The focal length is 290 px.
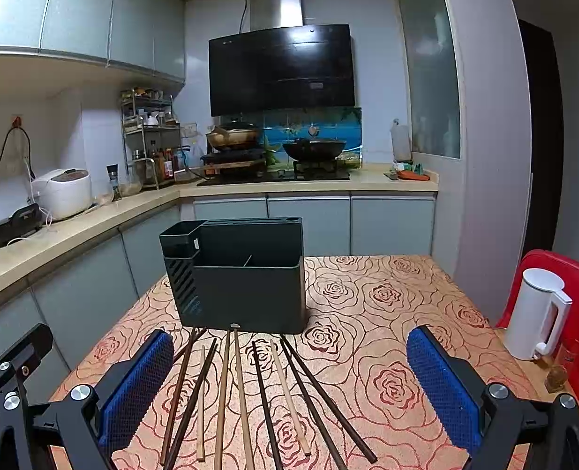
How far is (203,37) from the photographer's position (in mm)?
1546

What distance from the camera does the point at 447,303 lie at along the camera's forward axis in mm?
458

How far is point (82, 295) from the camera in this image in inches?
28.04

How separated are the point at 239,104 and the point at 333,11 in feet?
2.829

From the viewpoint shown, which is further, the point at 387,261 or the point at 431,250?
the point at 431,250

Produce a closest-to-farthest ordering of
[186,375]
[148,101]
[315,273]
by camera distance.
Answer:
1. [186,375]
2. [315,273]
3. [148,101]

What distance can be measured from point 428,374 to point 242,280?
33.7 centimetres

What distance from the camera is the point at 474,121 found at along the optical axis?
0.779 m

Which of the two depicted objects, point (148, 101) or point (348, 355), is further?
point (148, 101)

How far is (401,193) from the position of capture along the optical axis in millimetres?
1167

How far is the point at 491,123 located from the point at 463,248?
470 mm

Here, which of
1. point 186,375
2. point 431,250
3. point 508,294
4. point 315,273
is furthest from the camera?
point 431,250

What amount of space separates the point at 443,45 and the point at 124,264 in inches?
58.49

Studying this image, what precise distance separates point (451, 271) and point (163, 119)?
1720 millimetres

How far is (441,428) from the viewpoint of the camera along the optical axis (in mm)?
224

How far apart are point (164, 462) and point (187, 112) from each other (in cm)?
193.3

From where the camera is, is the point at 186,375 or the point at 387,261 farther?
the point at 387,261

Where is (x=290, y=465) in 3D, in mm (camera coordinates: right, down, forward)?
(1, 219, 210)

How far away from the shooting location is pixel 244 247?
0.431 meters

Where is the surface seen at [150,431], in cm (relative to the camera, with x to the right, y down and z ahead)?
(-15.9, 21.9, 24.1)

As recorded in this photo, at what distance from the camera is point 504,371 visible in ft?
0.904

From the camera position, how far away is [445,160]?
1031 millimetres

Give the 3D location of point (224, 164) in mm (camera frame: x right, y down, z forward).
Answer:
(-317, -347, 1356)
